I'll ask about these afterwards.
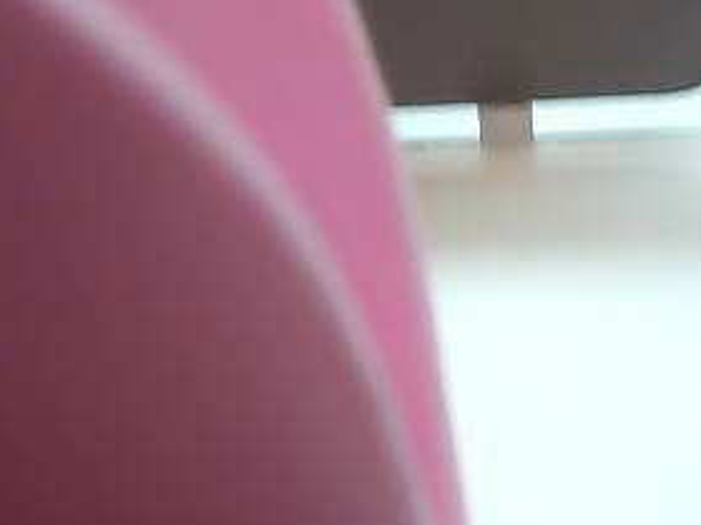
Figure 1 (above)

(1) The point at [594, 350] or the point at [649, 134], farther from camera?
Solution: point at [649, 134]
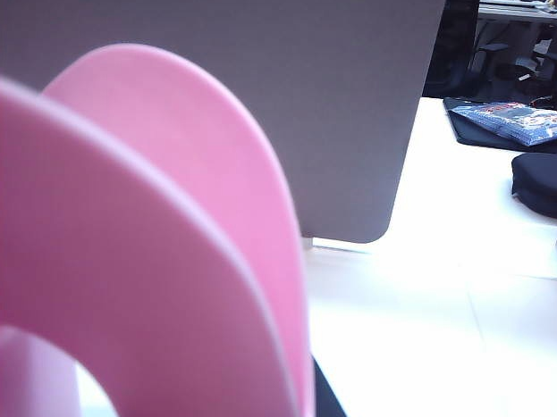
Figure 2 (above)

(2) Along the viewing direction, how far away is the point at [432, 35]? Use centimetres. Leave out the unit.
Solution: 37.4
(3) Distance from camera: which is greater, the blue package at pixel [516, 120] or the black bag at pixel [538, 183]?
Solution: blue package
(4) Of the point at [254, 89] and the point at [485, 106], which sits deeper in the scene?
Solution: point at [485, 106]
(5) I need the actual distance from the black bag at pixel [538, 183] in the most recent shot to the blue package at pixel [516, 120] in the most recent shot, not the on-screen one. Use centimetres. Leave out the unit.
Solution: 31.1
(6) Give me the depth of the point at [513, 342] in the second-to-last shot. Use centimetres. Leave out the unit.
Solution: 36.0
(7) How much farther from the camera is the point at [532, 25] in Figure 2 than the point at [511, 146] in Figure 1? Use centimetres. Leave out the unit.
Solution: 260.7
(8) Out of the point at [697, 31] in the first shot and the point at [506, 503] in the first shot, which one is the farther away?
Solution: point at [697, 31] in the first shot
